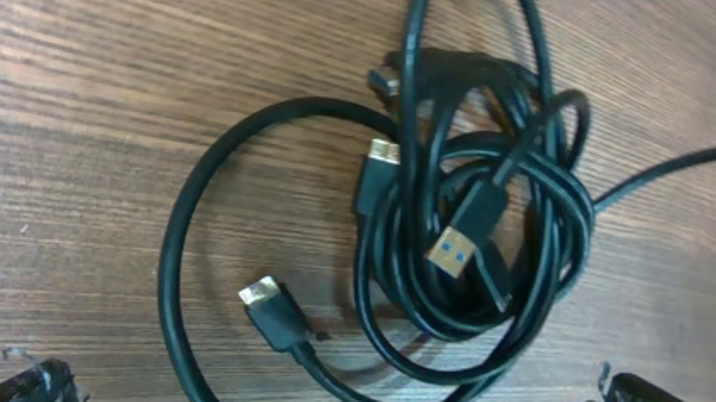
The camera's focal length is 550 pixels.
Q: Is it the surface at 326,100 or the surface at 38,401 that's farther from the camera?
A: the surface at 326,100
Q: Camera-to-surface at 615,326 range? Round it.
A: 12 in
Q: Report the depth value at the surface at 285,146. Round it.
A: 7 in
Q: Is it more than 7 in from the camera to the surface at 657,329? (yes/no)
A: yes
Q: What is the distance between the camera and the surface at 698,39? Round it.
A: 11 in
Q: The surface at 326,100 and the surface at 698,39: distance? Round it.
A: 9 in
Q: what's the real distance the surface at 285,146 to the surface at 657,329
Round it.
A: 10 in
